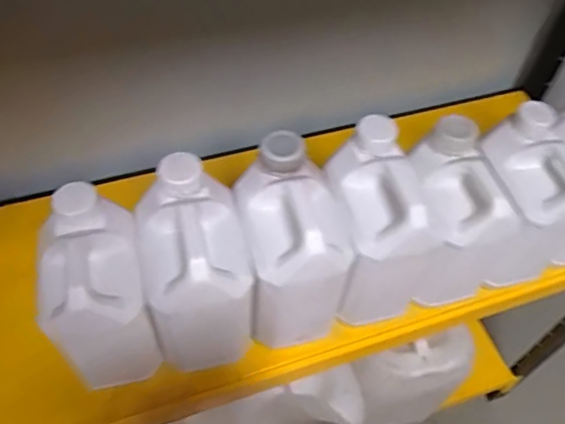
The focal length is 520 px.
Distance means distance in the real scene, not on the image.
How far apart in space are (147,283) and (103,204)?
102 millimetres

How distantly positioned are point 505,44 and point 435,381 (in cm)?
67.3

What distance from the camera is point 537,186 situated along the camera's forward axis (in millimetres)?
634

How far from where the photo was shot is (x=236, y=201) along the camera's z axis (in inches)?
23.27

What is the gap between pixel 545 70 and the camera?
1.018 metres

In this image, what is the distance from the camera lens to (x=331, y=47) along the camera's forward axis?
1005 millimetres

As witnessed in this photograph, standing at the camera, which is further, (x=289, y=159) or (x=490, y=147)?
(x=490, y=147)

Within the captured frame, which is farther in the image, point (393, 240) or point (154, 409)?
point (154, 409)

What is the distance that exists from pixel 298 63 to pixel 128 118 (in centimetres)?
35.3

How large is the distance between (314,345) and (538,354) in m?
0.795

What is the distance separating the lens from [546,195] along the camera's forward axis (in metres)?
0.629

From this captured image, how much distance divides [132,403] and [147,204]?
0.255 m

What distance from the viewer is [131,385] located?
635mm

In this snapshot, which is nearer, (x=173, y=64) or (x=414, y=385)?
(x=173, y=64)

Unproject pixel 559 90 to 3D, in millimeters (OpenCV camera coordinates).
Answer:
(534, -233, 1010)

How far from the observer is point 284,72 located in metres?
0.997

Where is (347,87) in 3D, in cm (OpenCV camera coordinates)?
(13.4, -25.8, 108.5)

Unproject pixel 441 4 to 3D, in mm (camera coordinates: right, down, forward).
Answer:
(303, -396, 1001)

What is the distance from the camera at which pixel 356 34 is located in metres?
1.007

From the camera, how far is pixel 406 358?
918 mm

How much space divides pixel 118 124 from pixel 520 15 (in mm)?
776

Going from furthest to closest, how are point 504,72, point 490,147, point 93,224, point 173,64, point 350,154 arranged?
1. point 504,72
2. point 173,64
3. point 490,147
4. point 350,154
5. point 93,224

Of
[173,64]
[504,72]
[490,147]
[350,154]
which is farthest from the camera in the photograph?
[504,72]
